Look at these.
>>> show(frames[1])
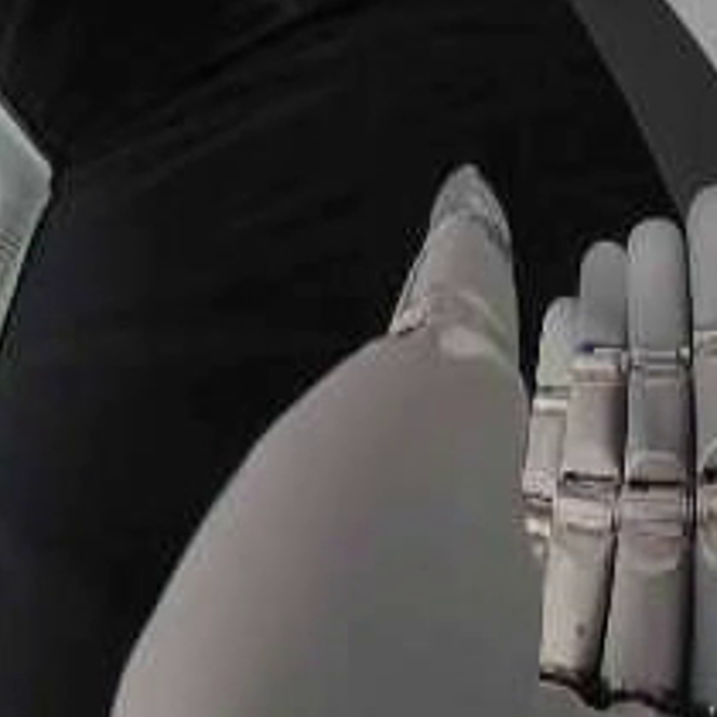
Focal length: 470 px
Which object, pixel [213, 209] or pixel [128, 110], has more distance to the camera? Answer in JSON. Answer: {"value": "pixel [128, 110]"}
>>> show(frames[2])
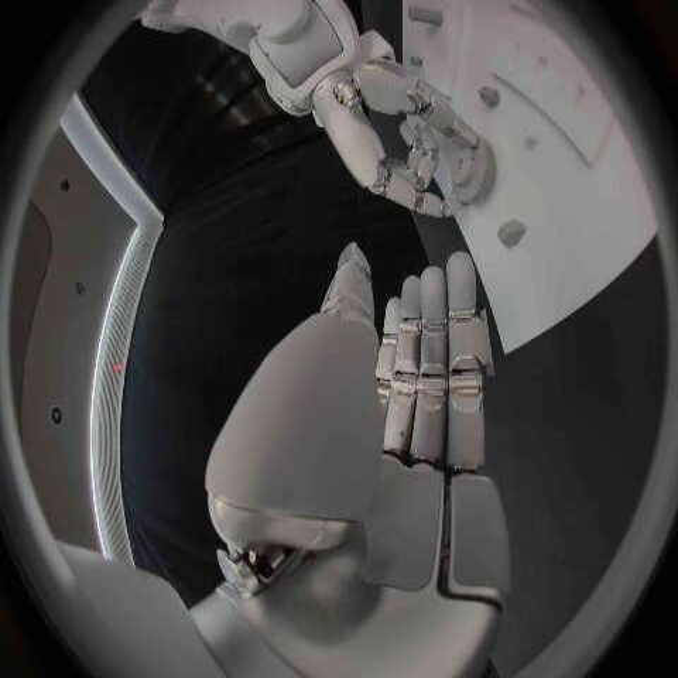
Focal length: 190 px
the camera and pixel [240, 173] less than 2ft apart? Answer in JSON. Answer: {"value": false}
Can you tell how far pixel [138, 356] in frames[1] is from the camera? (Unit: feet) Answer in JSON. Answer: {"value_ft": 3.7}
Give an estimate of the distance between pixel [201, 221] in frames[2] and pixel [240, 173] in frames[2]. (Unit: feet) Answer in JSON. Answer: {"value_ft": 1.4}
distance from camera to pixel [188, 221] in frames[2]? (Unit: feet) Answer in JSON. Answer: {"value_ft": 3.6}
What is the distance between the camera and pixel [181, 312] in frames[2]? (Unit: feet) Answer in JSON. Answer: {"value_ft": 3.1}
